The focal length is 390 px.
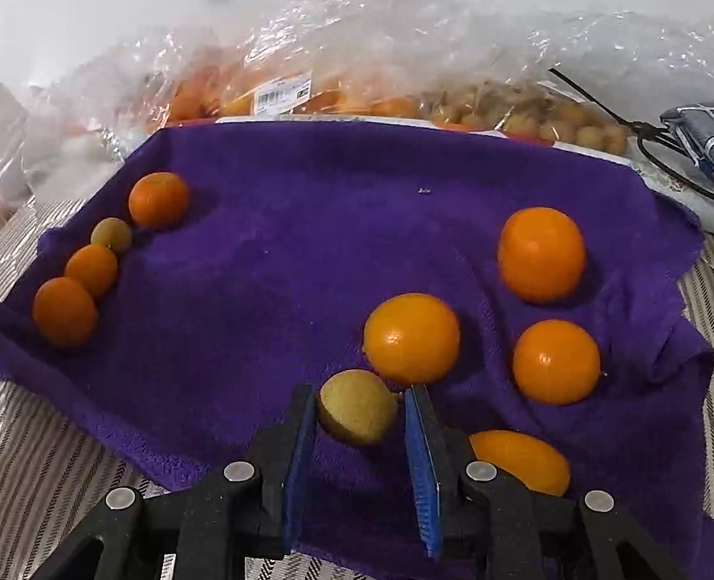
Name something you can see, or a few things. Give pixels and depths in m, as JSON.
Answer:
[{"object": "purple towel", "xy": [300, 245], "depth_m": 0.206}, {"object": "small kiwi", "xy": [110, 234], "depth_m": 0.207}, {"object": "yellow-brown kiwi", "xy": [358, 405], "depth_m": 0.110}]

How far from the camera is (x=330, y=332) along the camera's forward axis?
16.8cm

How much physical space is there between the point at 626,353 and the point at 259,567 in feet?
0.513

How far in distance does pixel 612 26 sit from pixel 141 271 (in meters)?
0.331

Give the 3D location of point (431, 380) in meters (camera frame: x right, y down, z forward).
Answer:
(0.026, 0.032, 0.135)

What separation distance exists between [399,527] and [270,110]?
0.992ft

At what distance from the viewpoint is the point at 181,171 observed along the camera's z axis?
0.261m

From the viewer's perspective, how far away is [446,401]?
0.457 ft

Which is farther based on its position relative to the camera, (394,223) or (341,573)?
(394,223)

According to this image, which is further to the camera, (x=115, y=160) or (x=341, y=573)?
(x=115, y=160)

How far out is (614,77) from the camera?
0.677ft

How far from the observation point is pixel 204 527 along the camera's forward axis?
0.058m

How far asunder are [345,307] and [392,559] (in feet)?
0.364

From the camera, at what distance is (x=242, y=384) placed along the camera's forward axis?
0.509 ft

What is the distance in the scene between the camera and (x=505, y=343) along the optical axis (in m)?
0.150

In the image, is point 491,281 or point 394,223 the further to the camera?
point 394,223

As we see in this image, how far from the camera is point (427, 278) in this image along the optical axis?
0.179m

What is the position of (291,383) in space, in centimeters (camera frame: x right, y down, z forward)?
(-2.6, 3.7, 15.3)
